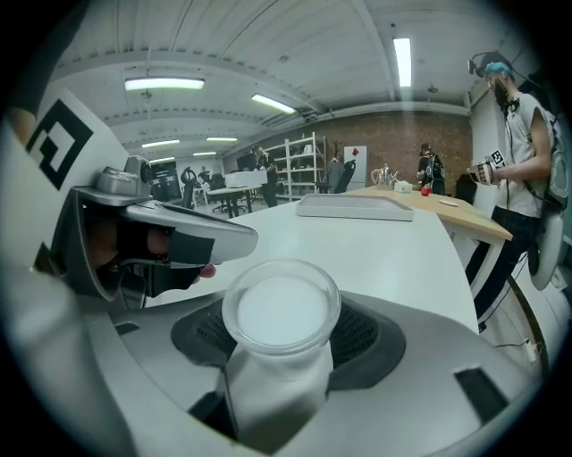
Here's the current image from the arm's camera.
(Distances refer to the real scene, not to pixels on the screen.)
[INFO] est. distance pixel (323, 142) to pixel (290, 147): 1.1m
[INFO] viewer distance to pixel (190, 163): 5.2m
[INFO] excess range of pixel (290, 147) relative to pixel (349, 170): 2.2m
[INFO] larger camera distance pixel (194, 128) or pixel (274, 229): pixel (194, 128)
